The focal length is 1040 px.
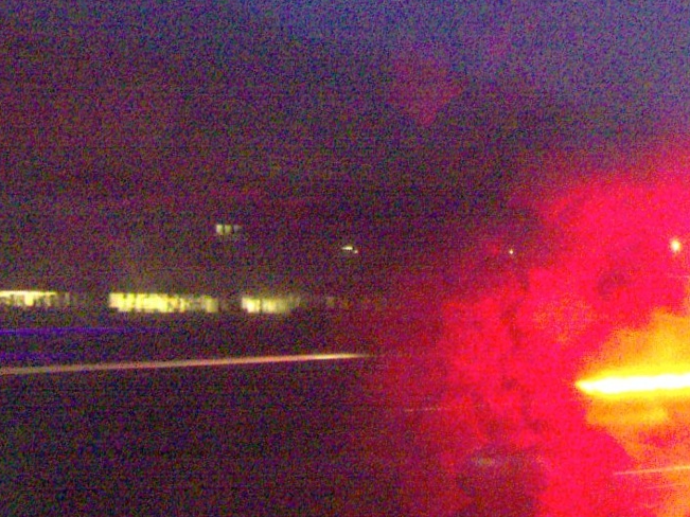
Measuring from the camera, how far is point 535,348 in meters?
3.23

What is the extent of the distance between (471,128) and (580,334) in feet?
88.3

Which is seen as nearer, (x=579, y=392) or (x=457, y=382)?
(x=457, y=382)

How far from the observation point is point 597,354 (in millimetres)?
3065

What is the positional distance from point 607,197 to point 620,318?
17.4 inches

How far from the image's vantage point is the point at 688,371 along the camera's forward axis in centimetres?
318

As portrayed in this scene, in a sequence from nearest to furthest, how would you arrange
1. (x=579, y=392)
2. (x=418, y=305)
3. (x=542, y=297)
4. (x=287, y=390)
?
(x=287, y=390)
(x=418, y=305)
(x=579, y=392)
(x=542, y=297)

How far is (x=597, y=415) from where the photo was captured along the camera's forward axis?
9.52ft

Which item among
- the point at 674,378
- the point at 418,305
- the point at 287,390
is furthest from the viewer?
the point at 674,378

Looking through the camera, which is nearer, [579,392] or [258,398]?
[258,398]

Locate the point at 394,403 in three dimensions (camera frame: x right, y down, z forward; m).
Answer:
(0.13, 0.34, 2.56)

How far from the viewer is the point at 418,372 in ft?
8.57

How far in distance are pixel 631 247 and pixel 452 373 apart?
101 cm

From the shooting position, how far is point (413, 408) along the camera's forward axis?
2.57 metres

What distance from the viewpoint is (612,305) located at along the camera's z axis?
3.14 metres

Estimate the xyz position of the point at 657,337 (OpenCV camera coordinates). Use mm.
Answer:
(1010, 244, 3318)

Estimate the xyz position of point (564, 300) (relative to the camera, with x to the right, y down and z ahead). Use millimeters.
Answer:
(693, 127, 3243)

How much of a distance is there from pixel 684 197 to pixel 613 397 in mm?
946

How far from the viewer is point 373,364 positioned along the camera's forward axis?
103 inches

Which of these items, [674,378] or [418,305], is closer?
[418,305]

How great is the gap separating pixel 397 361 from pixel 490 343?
0.88ft

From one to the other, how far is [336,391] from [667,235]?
1472mm

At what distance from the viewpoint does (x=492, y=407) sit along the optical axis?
263 centimetres
